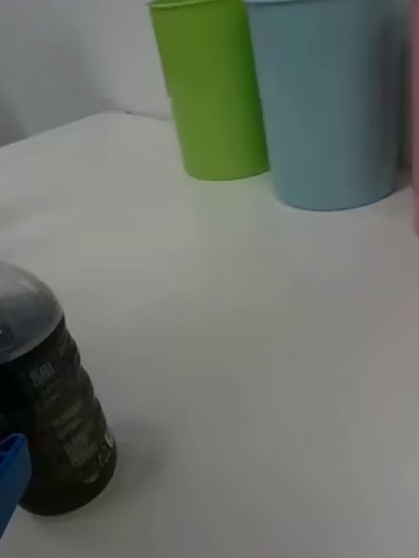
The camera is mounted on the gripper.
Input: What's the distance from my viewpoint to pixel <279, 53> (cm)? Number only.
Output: 55.7
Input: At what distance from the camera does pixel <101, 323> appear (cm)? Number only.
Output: 51.2
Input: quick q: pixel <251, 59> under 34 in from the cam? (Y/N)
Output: Y
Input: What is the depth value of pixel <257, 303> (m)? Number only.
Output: 0.497
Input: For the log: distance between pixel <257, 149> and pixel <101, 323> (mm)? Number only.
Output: 346
